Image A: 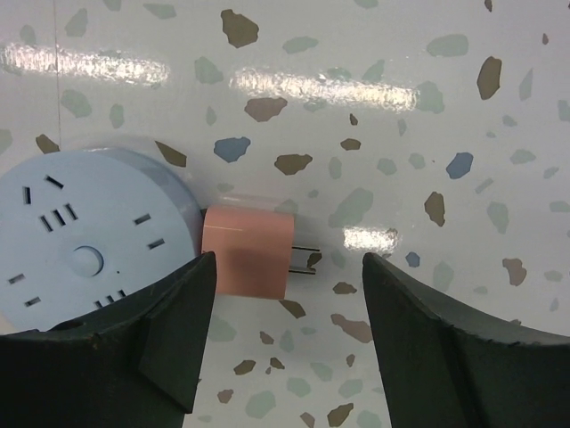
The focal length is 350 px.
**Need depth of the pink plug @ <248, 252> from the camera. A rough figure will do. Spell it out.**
sixteen centimetres

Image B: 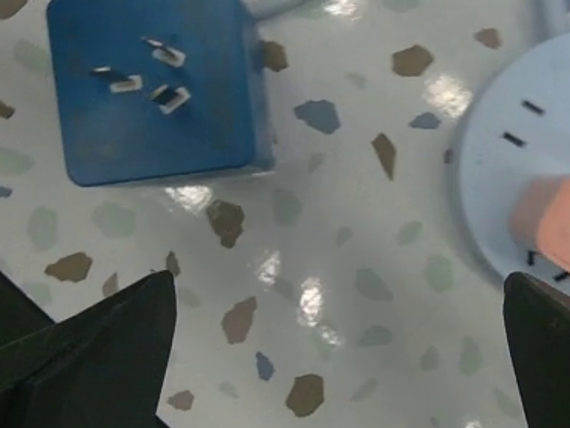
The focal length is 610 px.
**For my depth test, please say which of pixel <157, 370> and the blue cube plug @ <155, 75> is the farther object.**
the blue cube plug @ <155, 75>

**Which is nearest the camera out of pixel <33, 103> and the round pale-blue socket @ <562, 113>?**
the round pale-blue socket @ <562, 113>

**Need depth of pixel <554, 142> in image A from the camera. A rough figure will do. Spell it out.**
nineteen centimetres

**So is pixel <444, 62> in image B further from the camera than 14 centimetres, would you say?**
yes

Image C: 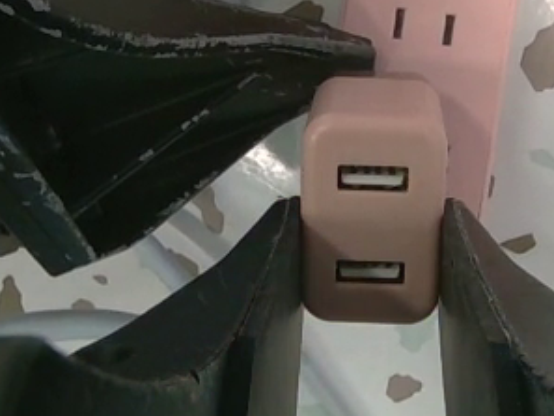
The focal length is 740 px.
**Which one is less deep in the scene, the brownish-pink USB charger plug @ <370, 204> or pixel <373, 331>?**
the brownish-pink USB charger plug @ <370, 204>

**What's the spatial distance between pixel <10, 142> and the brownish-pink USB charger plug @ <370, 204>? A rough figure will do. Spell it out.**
six centimetres

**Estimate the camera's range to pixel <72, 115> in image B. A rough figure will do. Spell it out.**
nineteen centimetres

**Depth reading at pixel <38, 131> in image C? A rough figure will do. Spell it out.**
thirteen centimetres

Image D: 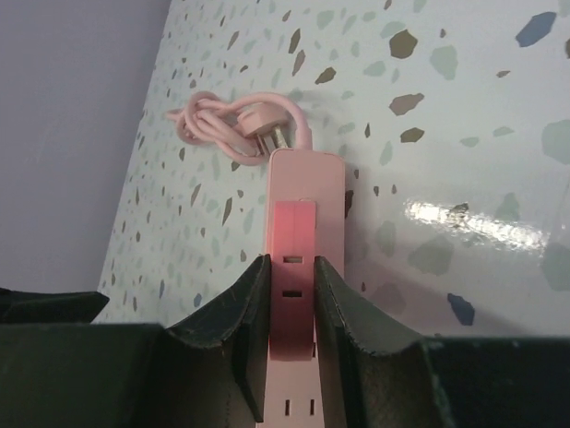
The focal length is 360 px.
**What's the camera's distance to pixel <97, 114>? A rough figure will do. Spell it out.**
sixty centimetres

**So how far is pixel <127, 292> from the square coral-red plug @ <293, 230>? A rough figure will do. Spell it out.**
forty-three centimetres

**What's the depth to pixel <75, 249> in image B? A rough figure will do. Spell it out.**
twenty-six centimetres

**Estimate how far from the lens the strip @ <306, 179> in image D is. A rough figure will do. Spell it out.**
twenty centimetres

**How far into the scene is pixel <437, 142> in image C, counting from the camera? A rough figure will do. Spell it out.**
twelve centimetres

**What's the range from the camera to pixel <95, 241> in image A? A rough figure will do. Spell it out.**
sixteen centimetres

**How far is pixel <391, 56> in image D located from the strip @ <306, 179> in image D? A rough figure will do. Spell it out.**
nine centimetres

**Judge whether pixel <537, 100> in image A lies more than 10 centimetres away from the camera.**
yes

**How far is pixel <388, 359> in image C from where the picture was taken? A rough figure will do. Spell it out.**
twenty-three centimetres

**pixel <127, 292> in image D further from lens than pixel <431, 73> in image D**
yes

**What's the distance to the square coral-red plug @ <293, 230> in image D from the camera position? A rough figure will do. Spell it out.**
fourteen centimetres

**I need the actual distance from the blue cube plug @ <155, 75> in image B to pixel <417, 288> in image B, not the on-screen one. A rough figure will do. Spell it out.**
thirteen centimetres

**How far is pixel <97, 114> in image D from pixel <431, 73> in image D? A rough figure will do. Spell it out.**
fifty-six centimetres

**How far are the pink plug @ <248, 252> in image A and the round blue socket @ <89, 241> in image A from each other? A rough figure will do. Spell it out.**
seven centimetres

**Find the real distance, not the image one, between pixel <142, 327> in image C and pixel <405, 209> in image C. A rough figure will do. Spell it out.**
six centimetres

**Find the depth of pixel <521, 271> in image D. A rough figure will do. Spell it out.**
fourteen centimetres

